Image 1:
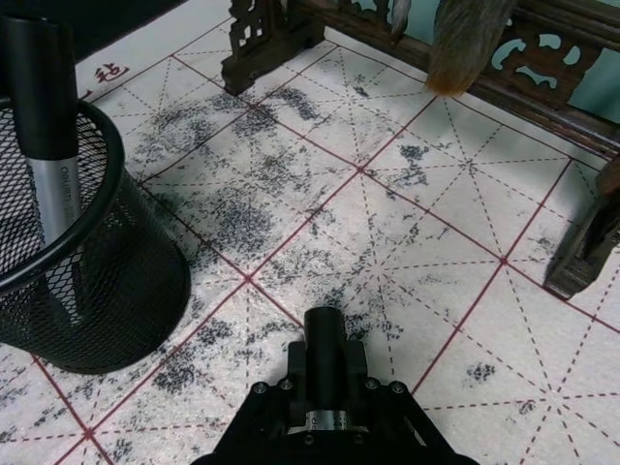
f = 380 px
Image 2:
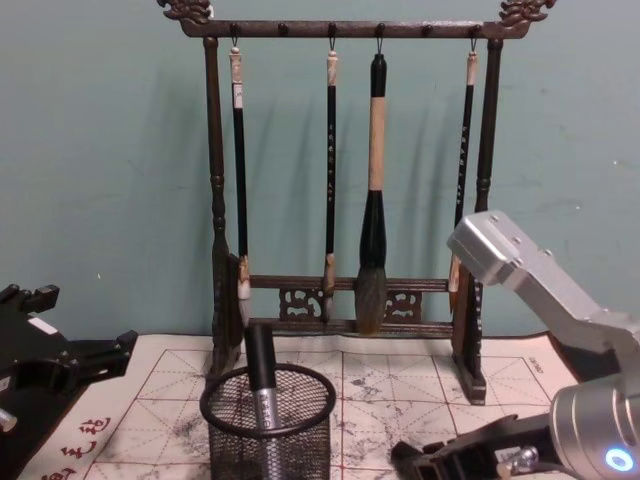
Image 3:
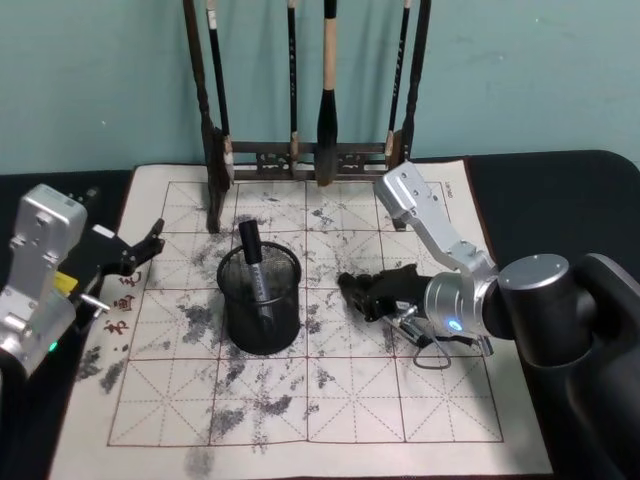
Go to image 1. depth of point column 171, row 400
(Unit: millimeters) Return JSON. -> {"value_mm": 179}
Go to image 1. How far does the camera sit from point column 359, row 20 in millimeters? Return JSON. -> {"value_mm": 229}
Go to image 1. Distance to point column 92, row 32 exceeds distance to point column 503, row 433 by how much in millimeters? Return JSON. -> {"value_mm": 163}
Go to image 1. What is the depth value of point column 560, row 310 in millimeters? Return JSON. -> {"value_mm": 196}
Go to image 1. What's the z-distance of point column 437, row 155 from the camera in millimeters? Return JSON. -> {"value_mm": 252}
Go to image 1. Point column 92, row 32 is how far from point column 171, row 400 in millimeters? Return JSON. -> {"value_mm": 322}
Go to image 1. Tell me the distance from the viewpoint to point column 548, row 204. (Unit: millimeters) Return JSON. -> {"value_mm": 230}
